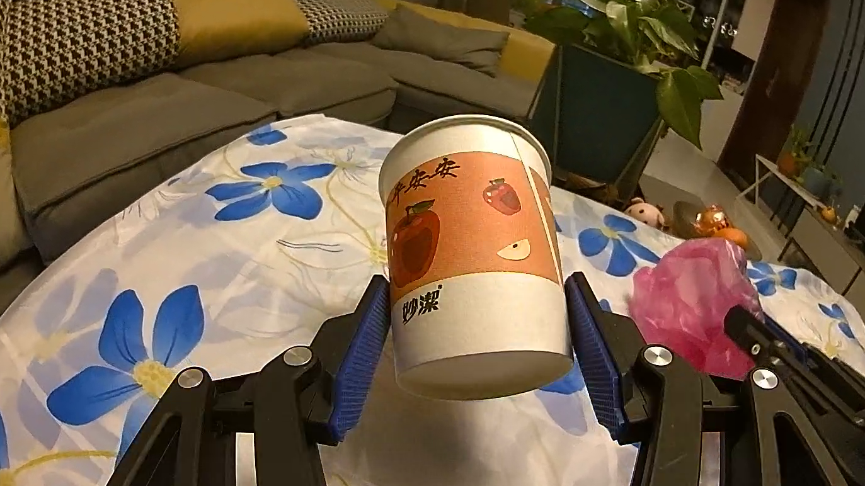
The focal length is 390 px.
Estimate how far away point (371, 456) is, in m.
0.112
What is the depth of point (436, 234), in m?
0.105
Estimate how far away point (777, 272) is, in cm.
33.9
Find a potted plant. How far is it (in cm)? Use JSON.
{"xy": [646, 33], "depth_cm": 33.5}
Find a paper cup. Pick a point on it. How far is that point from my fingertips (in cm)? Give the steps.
Where the fingertips would meet: at (478, 289), depth ≈ 13.1 cm
Paper cup: at (464, 187), depth ≈ 11.2 cm
Ahead = object depth − fingertip depth = 11.2 − 13.1 = -1.9 cm
Right of the fingertips ≈ -0.4 cm
Down from the fingertips ≈ -3.5 cm
Total distance = √(ahead² + right² + down²) = √((-1.9)² + (-0.4)² + (-3.5)²) = 4.0 cm
